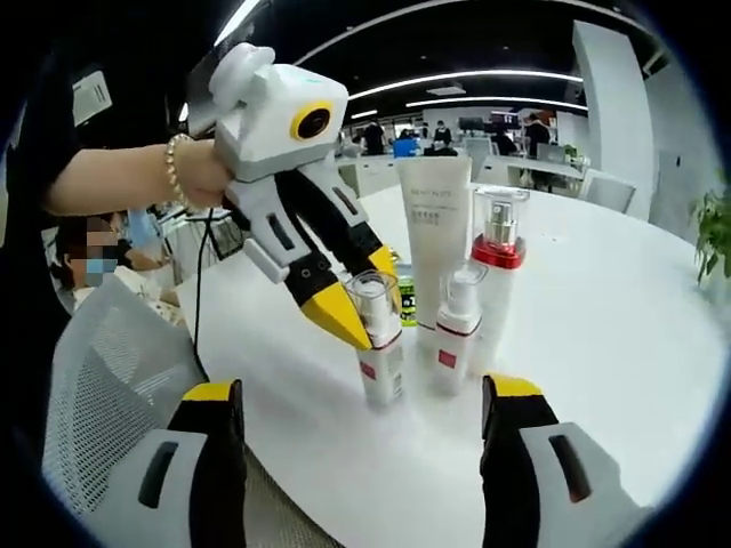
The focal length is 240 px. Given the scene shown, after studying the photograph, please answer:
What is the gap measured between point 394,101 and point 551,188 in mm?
3776

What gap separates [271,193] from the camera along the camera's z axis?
136 millimetres

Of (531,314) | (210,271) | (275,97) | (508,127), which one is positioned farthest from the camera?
(508,127)

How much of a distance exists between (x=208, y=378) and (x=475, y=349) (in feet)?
1.004

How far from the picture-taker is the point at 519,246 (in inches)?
5.55

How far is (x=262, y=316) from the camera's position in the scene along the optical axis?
1.126 ft

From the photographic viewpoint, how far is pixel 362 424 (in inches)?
7.12

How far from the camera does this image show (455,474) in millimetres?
125

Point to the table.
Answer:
[617, 331]

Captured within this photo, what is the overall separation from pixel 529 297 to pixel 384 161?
2708 mm

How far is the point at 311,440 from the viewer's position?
0.171m

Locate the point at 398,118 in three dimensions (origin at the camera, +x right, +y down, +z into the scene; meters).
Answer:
(0.798, -3.503, 4.527)

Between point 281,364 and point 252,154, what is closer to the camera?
point 252,154

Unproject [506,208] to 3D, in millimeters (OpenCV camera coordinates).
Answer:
(93, -43, 132)

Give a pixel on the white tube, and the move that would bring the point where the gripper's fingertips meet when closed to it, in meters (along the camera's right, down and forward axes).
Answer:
(434, 250), offset (0.047, -0.075, 0.060)

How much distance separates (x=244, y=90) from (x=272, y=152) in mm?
42

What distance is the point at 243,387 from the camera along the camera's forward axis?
228 mm

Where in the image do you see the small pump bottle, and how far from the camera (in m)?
[455, 337], 0.153 m

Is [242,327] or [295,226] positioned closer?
[295,226]

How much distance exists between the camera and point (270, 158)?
120 millimetres
